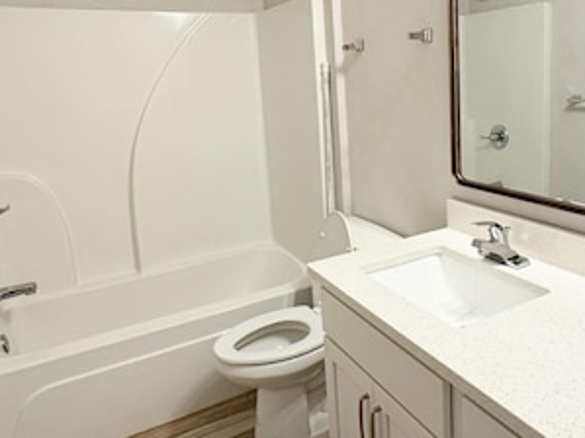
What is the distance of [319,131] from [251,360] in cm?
98

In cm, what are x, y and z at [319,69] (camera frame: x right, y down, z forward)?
(13, -67, 215)

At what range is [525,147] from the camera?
1.30 m

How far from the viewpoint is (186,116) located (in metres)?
2.76

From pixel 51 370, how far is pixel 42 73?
1.32 m

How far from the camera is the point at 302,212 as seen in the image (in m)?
2.60

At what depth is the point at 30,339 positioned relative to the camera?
8.57ft

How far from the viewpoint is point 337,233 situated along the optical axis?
2073mm

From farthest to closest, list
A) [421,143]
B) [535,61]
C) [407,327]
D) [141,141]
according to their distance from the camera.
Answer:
[141,141], [421,143], [535,61], [407,327]

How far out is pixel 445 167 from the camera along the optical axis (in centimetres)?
163

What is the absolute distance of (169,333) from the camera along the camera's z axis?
224 cm

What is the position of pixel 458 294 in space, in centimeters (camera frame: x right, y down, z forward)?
(49, 21, 141)

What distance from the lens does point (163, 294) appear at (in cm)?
285

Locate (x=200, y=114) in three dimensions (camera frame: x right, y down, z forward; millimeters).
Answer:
(-471, -583, 2774)

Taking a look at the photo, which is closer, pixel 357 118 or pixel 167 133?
pixel 357 118

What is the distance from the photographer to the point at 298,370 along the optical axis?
1.87 m

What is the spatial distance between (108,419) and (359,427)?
1.24 m

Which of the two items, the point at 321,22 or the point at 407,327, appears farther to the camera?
the point at 321,22

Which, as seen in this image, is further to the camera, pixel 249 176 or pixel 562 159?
pixel 249 176

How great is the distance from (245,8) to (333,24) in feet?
3.01

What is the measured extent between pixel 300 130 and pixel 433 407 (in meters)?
1.68

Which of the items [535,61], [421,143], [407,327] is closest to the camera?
[407,327]

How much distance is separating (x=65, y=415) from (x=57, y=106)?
1.35m
